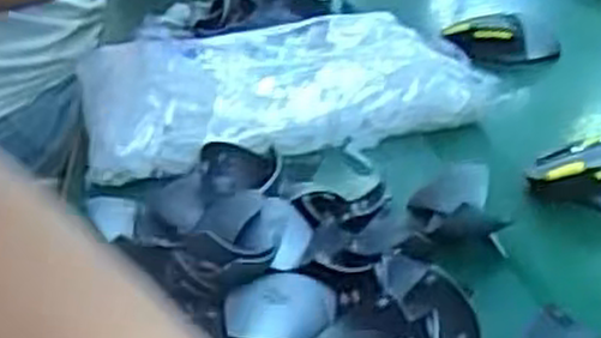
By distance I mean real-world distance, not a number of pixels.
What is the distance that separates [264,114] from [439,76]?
0.152 metres

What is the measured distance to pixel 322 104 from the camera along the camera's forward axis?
76.0 cm

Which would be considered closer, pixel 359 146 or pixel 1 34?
pixel 359 146

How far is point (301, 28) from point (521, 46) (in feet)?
0.710

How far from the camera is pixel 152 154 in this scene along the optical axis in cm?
72.4

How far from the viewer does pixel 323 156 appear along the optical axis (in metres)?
0.737

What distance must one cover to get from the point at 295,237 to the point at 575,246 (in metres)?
0.213

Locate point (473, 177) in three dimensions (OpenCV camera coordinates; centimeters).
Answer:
(11.8, 0.6, 65.1)

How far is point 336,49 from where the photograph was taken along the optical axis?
2.809 ft

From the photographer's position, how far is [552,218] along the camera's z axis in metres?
0.676

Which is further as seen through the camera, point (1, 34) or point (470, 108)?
point (1, 34)

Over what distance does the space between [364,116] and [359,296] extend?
229mm

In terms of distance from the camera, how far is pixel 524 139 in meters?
0.801

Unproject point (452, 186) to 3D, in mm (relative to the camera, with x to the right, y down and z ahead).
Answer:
(104, 12, 649)

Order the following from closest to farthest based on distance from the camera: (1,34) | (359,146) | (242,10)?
(359,146) → (242,10) → (1,34)

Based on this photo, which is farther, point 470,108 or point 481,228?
point 470,108

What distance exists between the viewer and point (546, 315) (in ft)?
1.642

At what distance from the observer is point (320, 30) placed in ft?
2.989

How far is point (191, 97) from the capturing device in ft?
2.502

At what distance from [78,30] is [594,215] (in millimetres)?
899

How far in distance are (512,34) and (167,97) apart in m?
0.375

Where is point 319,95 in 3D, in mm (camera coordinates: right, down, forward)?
(15, -61, 769)

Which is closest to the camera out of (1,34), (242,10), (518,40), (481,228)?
(481,228)
